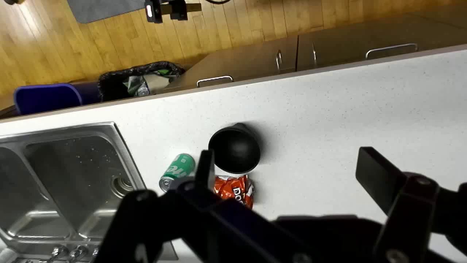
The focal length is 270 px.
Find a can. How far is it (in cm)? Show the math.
Position in the image: (180, 168)
Edge pixels: (160, 187), (191, 156)
Size in the image = √((191 - 160)² + (187 - 156)²) = 44 px
Physical size ≈ 11.2 cm
Depth = focal length × physical size / size in the image = 270 × 11.2 / 44 = 68.7 cm
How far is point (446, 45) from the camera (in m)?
0.584
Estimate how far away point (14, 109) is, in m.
1.256
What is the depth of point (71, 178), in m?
1.016
